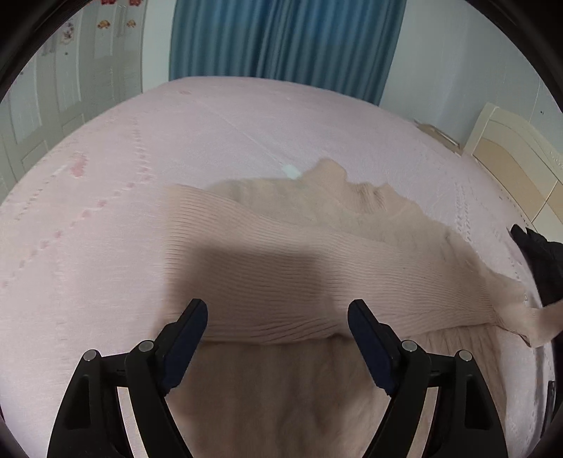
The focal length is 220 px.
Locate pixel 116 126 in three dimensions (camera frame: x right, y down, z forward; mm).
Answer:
(-409, -299, 372)

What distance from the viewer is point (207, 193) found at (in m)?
0.191

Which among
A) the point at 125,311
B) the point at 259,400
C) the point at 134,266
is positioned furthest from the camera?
the point at 134,266

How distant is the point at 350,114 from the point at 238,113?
0.447 metres

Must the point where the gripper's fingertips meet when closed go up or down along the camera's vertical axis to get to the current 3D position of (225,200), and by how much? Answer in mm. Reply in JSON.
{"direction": "up", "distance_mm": 75}

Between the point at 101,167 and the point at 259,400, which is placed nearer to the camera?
the point at 259,400

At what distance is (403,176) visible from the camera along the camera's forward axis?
0.375m

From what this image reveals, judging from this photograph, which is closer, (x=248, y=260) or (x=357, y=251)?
(x=248, y=260)

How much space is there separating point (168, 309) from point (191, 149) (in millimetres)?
267

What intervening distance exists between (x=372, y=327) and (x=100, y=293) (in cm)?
20.2

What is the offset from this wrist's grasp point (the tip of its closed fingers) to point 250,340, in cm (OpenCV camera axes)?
(-1.8, 2.9, 0.3)

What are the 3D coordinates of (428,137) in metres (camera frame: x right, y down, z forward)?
(0.813, -0.581, 0.856)

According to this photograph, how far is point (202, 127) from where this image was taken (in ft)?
1.212

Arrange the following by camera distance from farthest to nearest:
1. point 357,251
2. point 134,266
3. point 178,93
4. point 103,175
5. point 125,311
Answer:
point 178,93 > point 103,175 > point 357,251 > point 134,266 > point 125,311

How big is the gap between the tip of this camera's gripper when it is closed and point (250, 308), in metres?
0.025

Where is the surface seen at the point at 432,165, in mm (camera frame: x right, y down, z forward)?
(461, -236, 496)

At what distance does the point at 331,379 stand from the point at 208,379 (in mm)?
82

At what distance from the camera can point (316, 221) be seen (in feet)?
0.735

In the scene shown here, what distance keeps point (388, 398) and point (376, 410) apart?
0.013 meters

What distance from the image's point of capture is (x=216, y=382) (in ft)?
0.376

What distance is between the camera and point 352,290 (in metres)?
0.169

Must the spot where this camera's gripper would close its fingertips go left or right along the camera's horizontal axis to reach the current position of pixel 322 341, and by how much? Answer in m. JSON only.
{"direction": "right", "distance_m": 0.032}

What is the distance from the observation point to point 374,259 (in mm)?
196

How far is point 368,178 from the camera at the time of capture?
328 mm

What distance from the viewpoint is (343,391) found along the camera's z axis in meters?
0.118

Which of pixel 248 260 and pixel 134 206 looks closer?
pixel 248 260

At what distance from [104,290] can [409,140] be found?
0.892 meters
